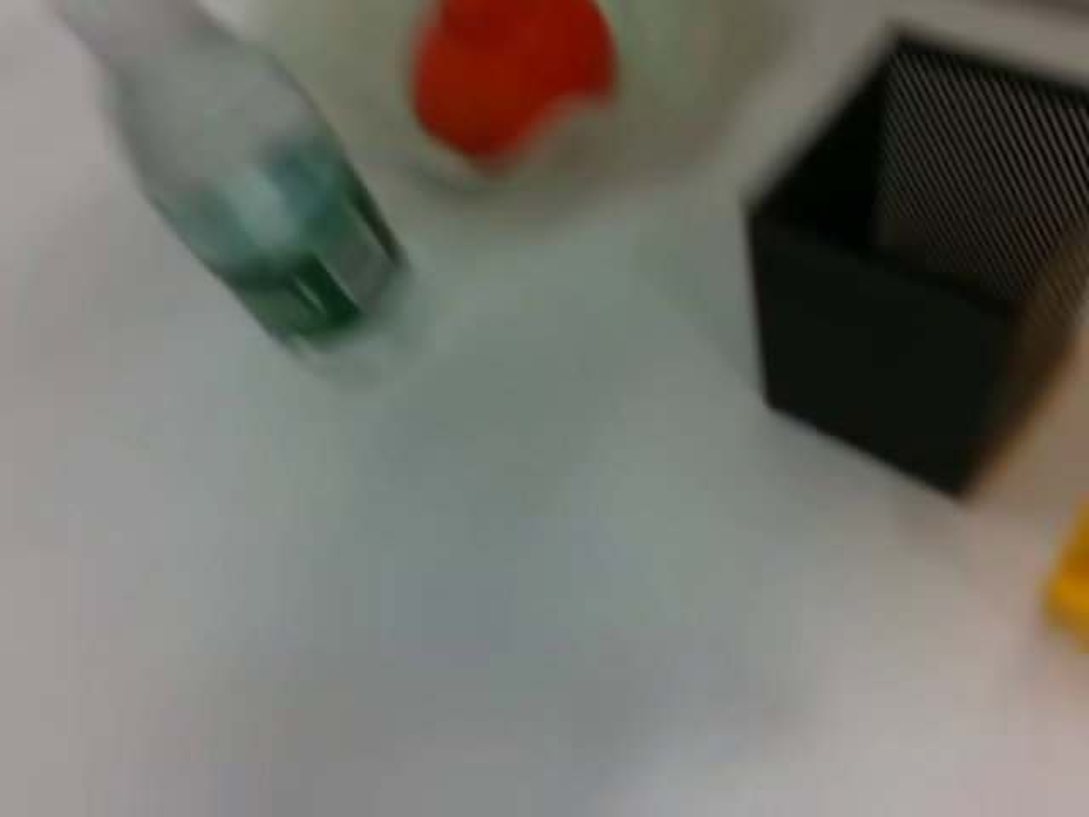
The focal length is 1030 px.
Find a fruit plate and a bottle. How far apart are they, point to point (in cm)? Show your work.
Fruit plate: at (717, 77), depth ~ 42.2 cm
Bottle: at (256, 198), depth ~ 31.3 cm
Gap across the image ~ 17.2 cm
Depth gap = 42.2 - 31.3 = 10.9 cm
Total distance = sqrt(gap across the image**2 + depth gap**2) = sqrt(17.2**2 + 10.9**2) = 20.4 cm
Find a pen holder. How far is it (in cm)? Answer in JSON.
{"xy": [912, 314], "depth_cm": 24.5}
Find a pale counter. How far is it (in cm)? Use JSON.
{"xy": [509, 596], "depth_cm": 33.4}
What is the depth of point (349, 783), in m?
0.317
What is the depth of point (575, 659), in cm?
31.9
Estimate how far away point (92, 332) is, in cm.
43.9
